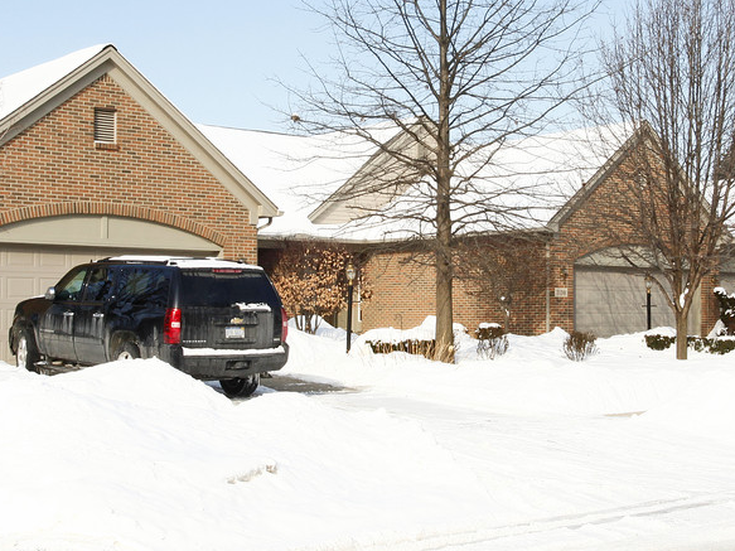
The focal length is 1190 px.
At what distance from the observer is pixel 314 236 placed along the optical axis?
31.1 m

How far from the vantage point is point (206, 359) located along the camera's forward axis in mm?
15349

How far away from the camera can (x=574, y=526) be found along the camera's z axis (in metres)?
9.06

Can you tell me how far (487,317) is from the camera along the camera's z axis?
30.6 meters

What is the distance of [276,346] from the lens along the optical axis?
52.6 ft

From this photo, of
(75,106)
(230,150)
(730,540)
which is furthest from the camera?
(230,150)

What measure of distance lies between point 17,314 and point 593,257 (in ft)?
55.6

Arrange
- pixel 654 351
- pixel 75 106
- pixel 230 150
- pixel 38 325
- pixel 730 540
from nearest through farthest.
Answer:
pixel 730 540, pixel 38 325, pixel 75 106, pixel 654 351, pixel 230 150

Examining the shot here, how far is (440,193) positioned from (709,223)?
5.81 meters

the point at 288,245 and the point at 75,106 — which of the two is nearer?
the point at 75,106

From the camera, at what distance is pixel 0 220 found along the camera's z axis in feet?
68.7

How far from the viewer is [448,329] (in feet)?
69.1

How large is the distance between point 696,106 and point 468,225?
4.93 m

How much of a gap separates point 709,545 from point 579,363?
42.7ft

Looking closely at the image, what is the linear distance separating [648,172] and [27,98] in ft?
38.1

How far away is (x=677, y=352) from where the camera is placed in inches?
944

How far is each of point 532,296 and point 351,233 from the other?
17.1 feet

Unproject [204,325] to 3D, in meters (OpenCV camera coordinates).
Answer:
(-2.10, 0.64, 15.40)

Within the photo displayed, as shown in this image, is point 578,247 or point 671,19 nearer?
point 671,19

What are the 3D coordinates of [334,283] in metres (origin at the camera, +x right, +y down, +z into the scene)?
(-0.83, 0.18, 30.42)

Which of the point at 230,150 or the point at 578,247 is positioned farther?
the point at 230,150

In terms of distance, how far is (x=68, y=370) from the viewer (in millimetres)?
17666

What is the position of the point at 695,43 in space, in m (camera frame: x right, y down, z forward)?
(6.30, -4.45, 22.48)
